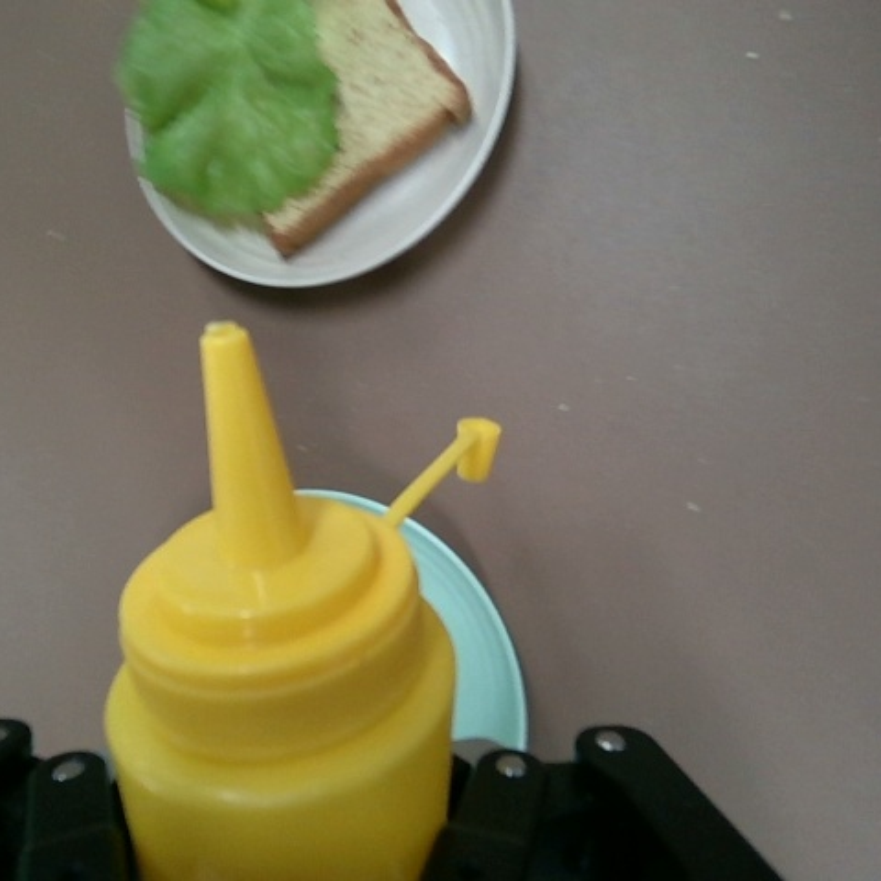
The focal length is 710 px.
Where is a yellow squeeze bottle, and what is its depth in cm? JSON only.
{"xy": [274, 681], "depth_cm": 8.2}
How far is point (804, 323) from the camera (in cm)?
29.3
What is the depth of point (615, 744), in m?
0.10
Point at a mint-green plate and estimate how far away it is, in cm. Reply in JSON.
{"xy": [476, 643], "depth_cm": 32.7}
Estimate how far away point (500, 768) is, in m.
0.11
